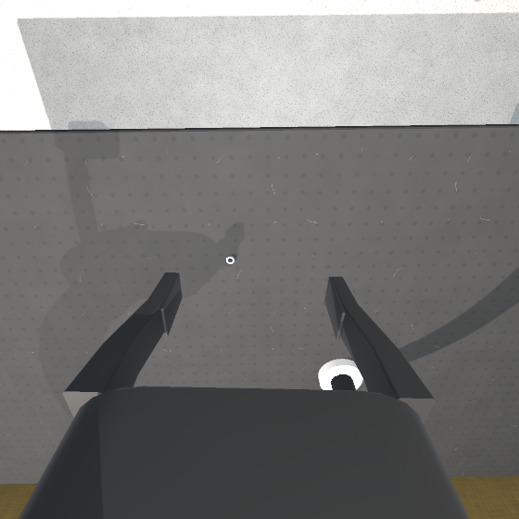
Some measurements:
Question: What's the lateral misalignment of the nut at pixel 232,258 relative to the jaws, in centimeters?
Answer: Left by 4.1 centimeters.

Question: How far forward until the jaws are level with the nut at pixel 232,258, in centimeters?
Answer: Roughly 25.6 centimeters.

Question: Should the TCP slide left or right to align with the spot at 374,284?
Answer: Right.

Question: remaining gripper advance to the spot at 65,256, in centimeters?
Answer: Roughly 26.0 centimeters.

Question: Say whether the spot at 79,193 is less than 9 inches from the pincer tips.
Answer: No.

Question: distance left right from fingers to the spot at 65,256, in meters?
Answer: Left by 0.316 meters.

